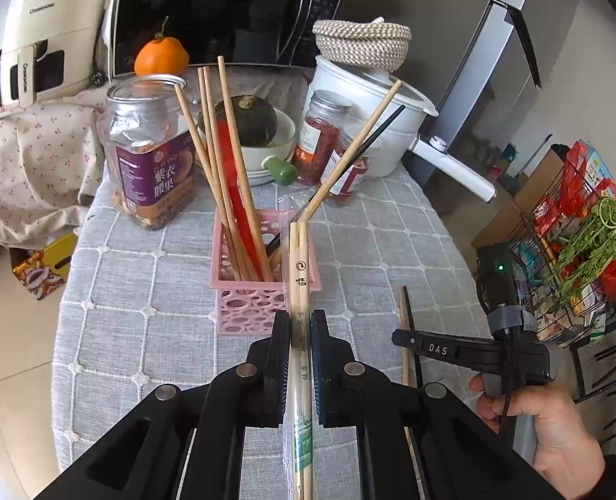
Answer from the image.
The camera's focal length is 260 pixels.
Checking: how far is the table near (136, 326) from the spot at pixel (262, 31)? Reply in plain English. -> Taking depth into account, the table near (136, 326) and the spot at pixel (262, 31) are 55.9 centimeters apart.
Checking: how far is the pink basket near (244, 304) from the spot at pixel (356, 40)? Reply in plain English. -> Taking depth into account, the pink basket near (244, 304) and the spot at pixel (356, 40) are 42.0 centimeters apart.
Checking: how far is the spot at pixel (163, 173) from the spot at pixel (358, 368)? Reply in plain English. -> Taking depth into account, the spot at pixel (163, 173) and the spot at pixel (358, 368) are 26.4 centimeters apart.
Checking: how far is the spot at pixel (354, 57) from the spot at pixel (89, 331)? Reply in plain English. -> Taking depth into account, the spot at pixel (354, 57) and the spot at pixel (89, 331) are 51.7 centimeters apart.
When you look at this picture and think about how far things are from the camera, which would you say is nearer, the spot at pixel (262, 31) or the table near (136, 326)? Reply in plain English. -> From the camera's viewpoint, the closer of the spot at pixel (262, 31) and the table near (136, 326) is the table near (136, 326).
